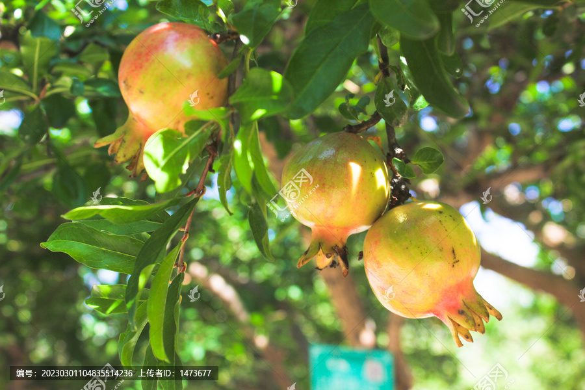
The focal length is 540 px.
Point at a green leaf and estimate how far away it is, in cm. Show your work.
Pixel: (154, 254)
Endpoints: (128, 316), (198, 197)
Apparent span = sqrt((198 - 128)^2 + (316 - 197)^2) = 138 px
Real span: about 8.4 cm
Depth = focal length * real span / apparent span = 540 * 8.4 / 138 = 32.9 cm
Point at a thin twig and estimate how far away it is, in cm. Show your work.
Pixel: (393, 145)
Endpoints: (379, 36), (400, 205)
Apparent span = sqrt((400 - 379)^2 + (205 - 36)^2) = 170 px
Real span: about 12.4 cm
Depth = focal length * real span / apparent span = 540 * 12.4 / 170 = 39.4 cm
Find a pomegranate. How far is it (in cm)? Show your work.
Pixel: (165, 85)
Endpoints: (114, 160), (201, 29)
Apparent span = sqrt((201 - 114)^2 + (160 - 29)^2) = 157 px
Real span: about 10.3 cm
Depth = focal length * real span / apparent span = 540 * 10.3 / 157 = 35.4 cm
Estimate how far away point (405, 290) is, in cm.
35.2
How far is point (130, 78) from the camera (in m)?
0.35
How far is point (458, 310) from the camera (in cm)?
35.5
